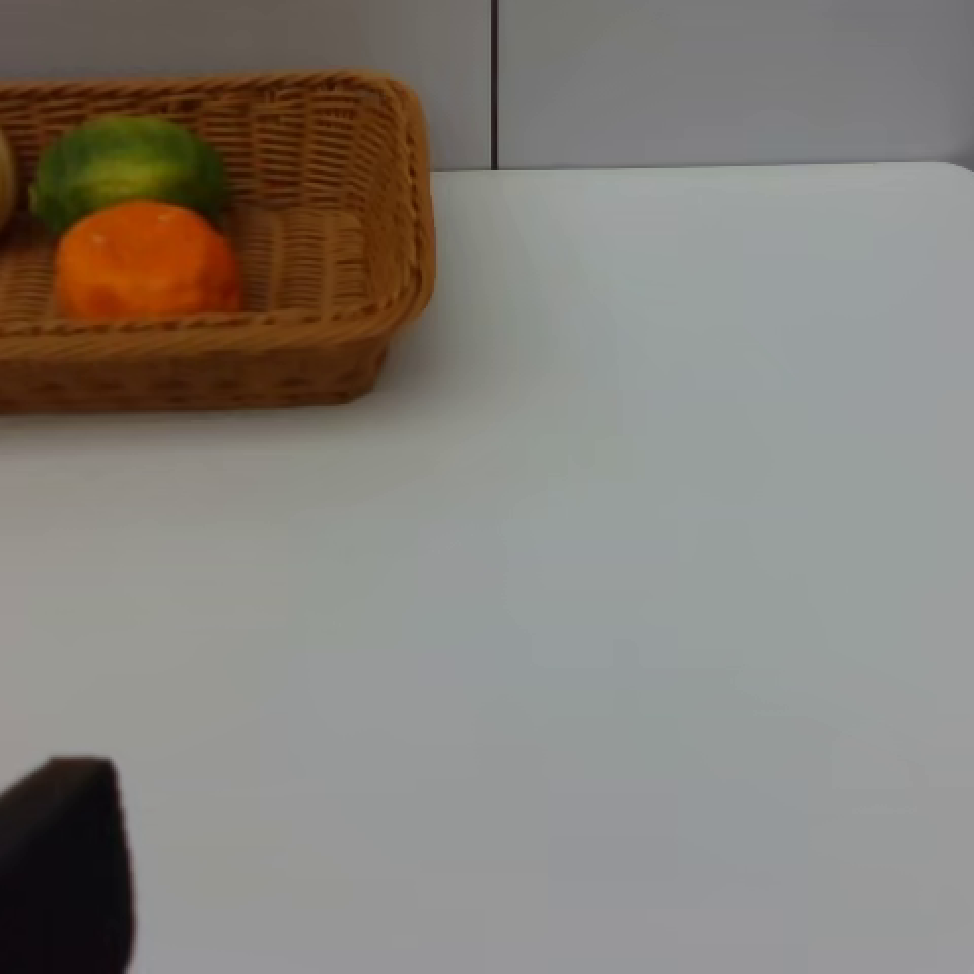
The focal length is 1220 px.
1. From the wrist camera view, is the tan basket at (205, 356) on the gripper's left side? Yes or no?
Yes.
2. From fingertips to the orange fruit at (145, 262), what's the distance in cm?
43.5 cm.
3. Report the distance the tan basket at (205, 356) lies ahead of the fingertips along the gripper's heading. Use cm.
36.3 cm.
